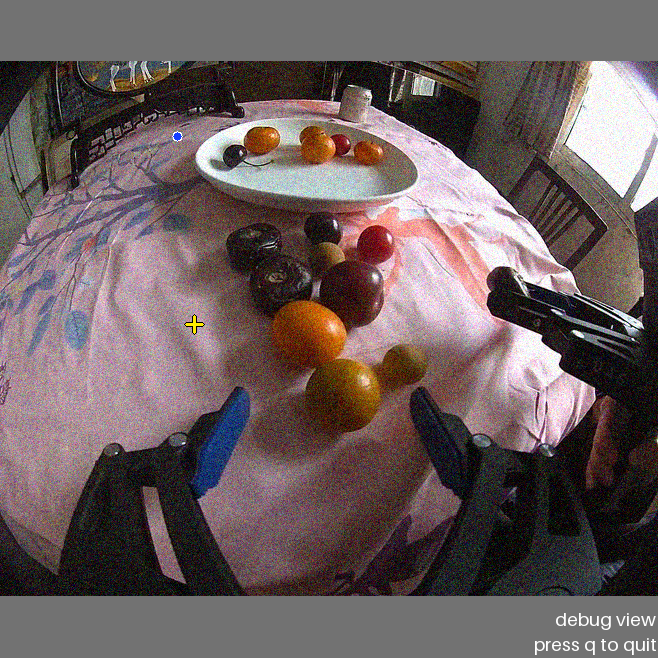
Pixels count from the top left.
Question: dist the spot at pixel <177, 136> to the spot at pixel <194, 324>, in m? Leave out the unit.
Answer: 0.422

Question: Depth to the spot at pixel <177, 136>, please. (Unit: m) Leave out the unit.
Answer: 0.304

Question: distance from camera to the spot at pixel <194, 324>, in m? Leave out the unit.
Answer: 0.143

